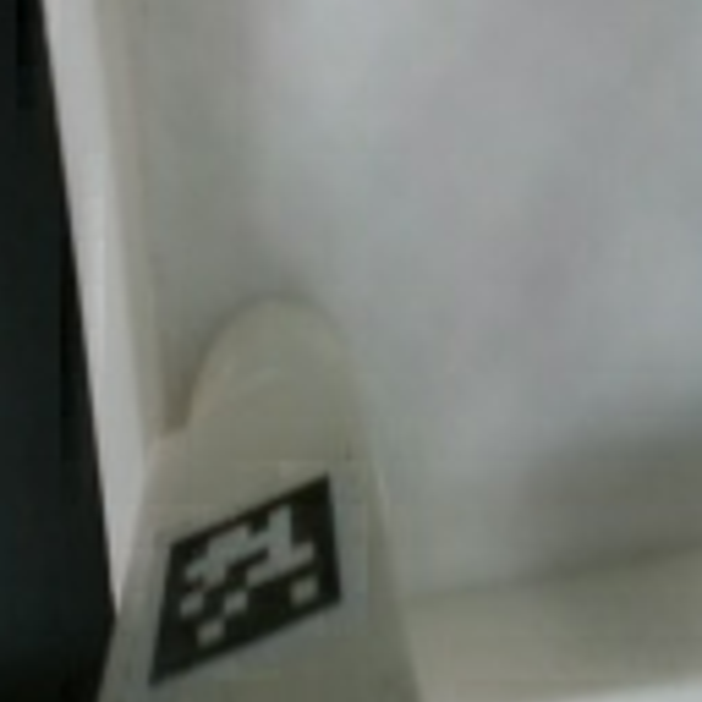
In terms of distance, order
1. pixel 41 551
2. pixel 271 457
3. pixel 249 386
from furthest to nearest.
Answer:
pixel 41 551 → pixel 249 386 → pixel 271 457

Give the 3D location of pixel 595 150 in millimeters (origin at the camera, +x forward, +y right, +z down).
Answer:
(149, 40, -19)

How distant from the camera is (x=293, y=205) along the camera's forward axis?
14.5 centimetres

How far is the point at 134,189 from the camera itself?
0.141 meters

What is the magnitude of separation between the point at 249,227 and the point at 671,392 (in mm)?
75

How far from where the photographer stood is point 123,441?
127 millimetres

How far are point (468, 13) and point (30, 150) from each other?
74 millimetres

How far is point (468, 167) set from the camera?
0.147m

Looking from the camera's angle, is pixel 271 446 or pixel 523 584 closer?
pixel 271 446

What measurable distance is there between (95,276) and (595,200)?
83 millimetres

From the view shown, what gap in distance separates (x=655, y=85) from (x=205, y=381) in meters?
0.079

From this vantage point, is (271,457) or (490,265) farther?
(490,265)

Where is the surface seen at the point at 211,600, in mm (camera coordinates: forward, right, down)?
(90, -15, 15)

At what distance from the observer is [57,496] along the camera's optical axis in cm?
15.2

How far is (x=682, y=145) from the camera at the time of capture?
15.0 cm

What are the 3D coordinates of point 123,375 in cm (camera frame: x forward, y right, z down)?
(12.6, -3.4, 0.2)

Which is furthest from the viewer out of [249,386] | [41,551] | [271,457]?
[41,551]

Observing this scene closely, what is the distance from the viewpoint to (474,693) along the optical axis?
140mm

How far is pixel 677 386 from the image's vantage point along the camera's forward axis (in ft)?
0.510

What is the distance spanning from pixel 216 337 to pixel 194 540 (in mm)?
47

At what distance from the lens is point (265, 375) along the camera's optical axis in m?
0.132

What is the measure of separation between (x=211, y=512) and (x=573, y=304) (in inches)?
2.91
